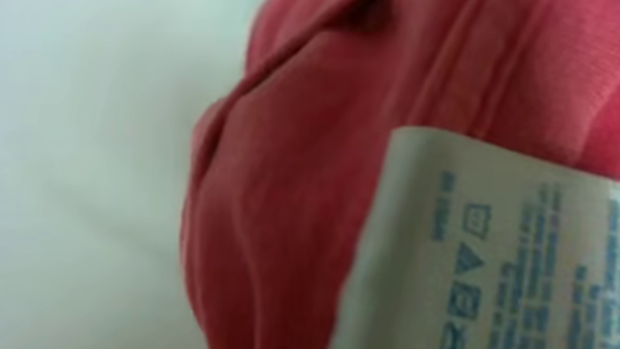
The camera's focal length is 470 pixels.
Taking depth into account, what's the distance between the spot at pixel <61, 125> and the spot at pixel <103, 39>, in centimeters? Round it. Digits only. 5
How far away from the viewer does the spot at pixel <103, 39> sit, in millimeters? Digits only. 247
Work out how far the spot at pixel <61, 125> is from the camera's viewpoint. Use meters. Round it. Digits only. 0.26
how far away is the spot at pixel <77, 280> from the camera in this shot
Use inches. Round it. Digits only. 14
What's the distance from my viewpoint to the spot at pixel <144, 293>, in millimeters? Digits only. 406
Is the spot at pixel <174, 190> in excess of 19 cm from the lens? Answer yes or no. yes
